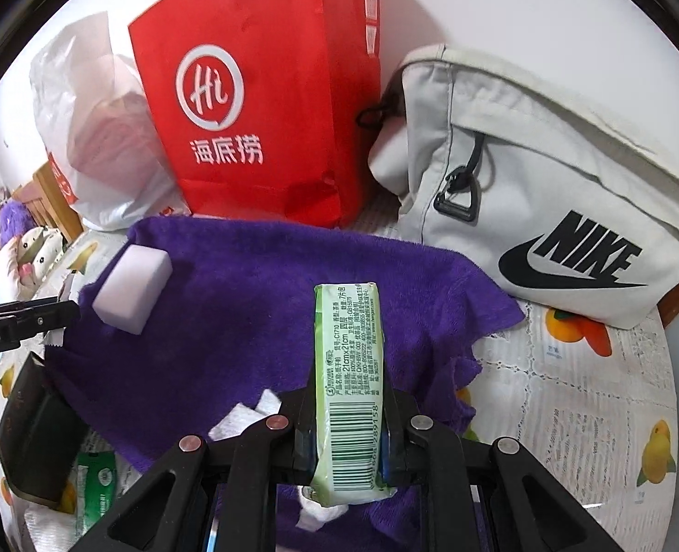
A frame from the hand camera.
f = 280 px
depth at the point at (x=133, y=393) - 167 mm
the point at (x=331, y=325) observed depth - 87 mm
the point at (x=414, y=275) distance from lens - 205 mm
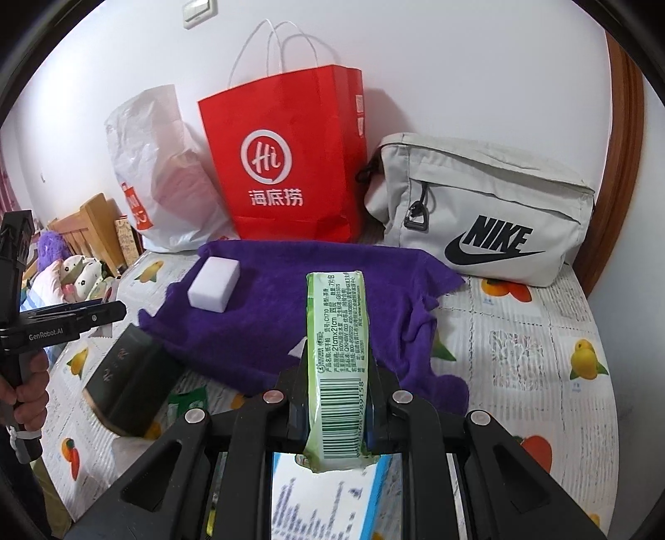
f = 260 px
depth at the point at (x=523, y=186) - 246 mm
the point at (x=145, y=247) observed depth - 463 mm
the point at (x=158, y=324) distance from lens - 265 mm
